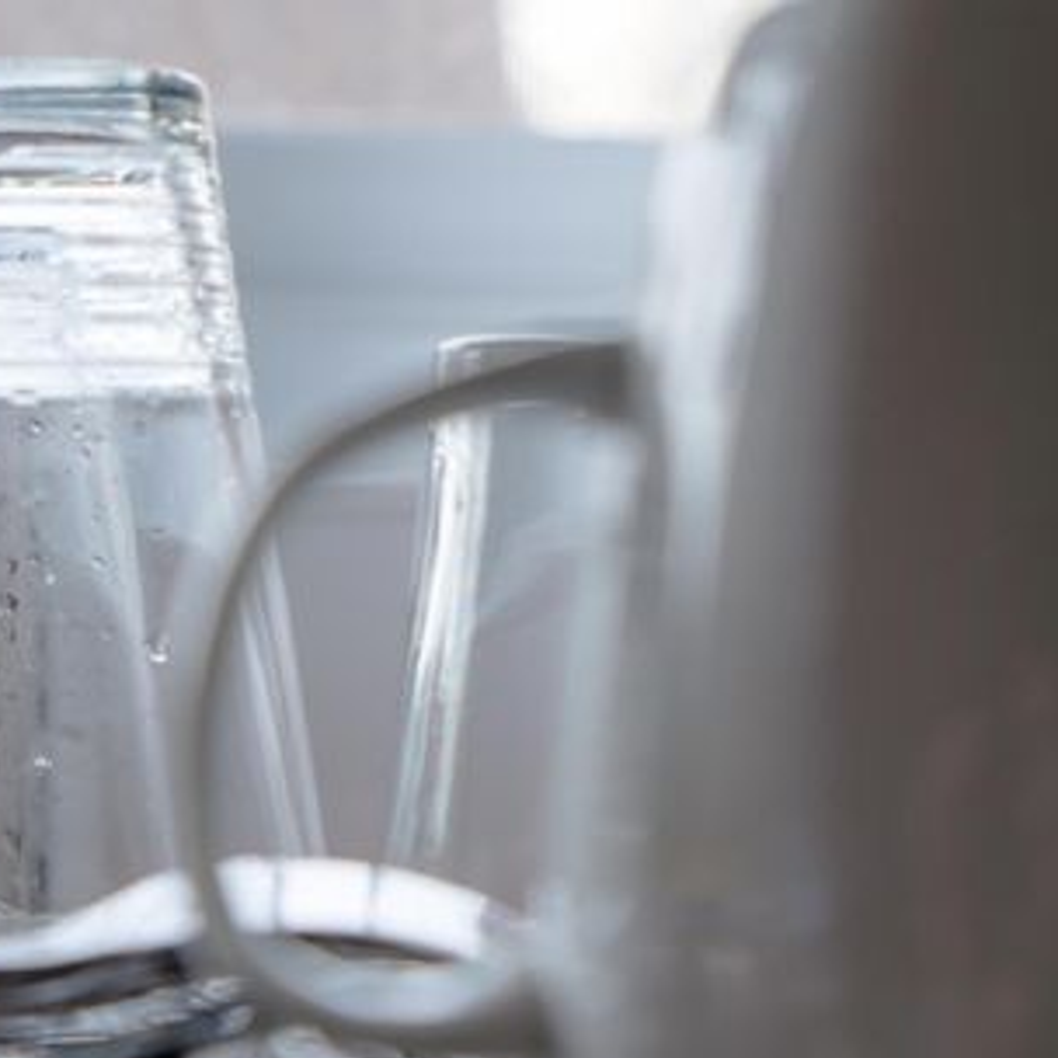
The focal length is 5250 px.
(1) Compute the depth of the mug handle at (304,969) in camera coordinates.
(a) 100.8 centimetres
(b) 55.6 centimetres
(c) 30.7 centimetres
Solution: b
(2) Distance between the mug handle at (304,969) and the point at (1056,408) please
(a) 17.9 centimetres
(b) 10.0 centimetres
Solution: b
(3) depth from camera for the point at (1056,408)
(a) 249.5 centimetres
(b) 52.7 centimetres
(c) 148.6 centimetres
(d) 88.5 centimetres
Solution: b
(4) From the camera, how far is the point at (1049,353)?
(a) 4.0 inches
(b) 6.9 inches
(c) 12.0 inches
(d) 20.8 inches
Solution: d
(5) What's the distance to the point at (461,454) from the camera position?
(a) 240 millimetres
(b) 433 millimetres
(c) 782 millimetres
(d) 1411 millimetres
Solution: c
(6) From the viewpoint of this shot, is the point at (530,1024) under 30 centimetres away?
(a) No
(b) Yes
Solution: a
